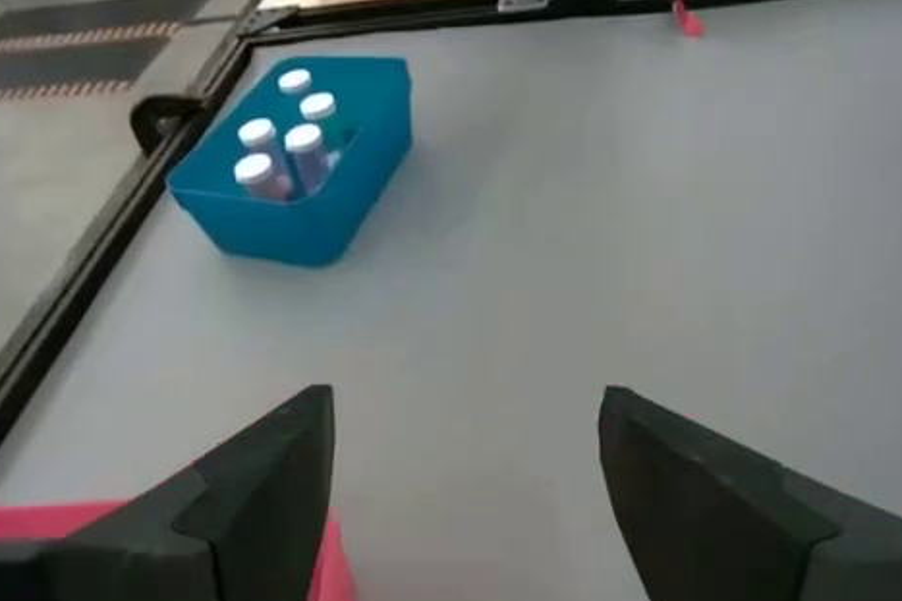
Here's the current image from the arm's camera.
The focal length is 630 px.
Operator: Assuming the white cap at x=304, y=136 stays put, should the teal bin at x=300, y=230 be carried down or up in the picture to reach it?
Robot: Up
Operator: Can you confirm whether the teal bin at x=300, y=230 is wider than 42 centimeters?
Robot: No
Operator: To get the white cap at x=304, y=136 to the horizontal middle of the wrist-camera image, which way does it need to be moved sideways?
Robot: Right
